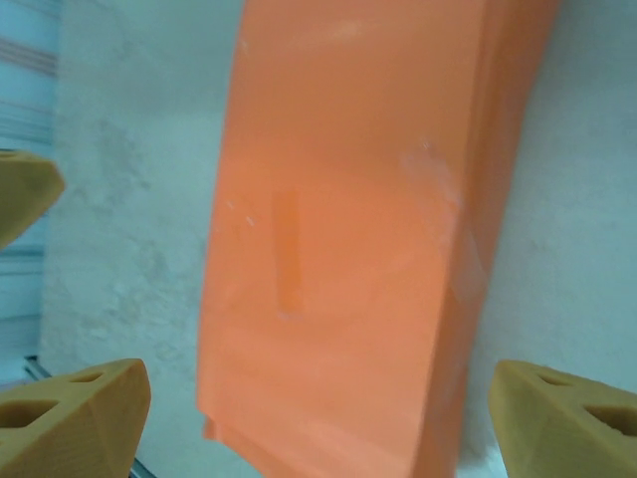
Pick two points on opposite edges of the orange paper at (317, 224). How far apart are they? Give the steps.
Actual size: about 15.6 cm
Edge pixels: (214, 209), (493, 250)
Size in pixels = sqrt((493 - 214)^2 + (250 - 209)^2) = 282 px
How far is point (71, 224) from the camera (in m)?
0.541
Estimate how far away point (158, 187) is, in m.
0.404
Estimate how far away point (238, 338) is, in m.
0.220
